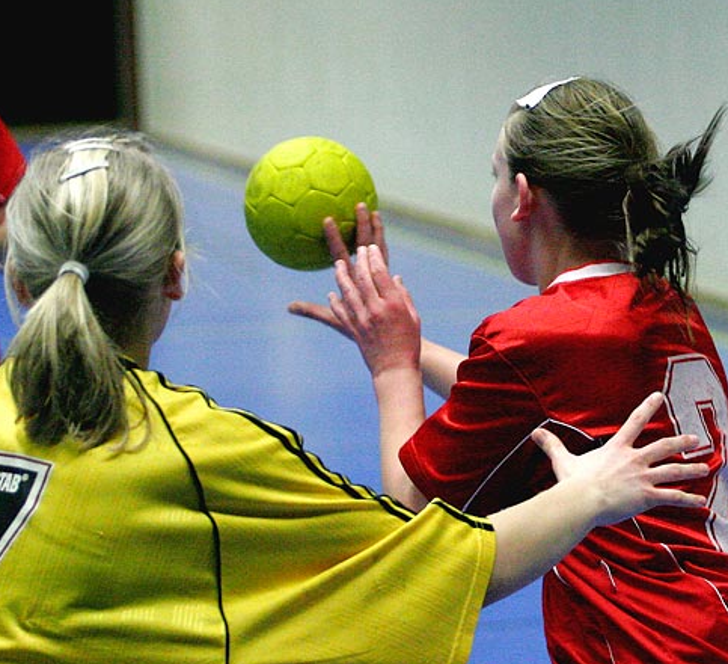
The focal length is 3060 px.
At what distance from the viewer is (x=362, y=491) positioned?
3.73 m

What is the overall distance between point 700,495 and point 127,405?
0.99 meters

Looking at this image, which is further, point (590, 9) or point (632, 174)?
point (590, 9)

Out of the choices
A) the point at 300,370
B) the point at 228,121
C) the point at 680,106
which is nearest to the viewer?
the point at 300,370

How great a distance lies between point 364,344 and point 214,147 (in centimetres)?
2259

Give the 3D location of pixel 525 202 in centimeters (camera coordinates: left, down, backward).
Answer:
(-24, -19, -448)

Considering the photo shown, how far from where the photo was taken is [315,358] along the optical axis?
13.4 metres

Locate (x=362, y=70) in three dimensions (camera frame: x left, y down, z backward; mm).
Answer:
(11, -1866, -21825)

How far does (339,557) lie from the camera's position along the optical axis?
367cm

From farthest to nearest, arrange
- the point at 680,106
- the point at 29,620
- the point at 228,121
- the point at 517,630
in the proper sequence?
1. the point at 228,121
2. the point at 680,106
3. the point at 517,630
4. the point at 29,620

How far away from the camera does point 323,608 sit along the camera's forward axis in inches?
142

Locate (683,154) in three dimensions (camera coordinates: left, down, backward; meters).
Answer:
(-0.45, -0.25, -4.35)

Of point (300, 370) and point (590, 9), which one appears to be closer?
point (300, 370)

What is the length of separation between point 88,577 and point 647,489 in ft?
2.40

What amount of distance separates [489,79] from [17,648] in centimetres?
1529

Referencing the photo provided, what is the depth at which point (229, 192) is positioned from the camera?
23.2 m

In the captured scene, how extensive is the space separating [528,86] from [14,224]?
14.1 meters

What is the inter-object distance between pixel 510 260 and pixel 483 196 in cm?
1425

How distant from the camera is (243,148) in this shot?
26.0 meters

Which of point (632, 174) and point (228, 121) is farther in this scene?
point (228, 121)

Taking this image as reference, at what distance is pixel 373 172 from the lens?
70.8 ft

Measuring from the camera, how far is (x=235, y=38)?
2590 cm

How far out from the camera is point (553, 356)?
4215 millimetres
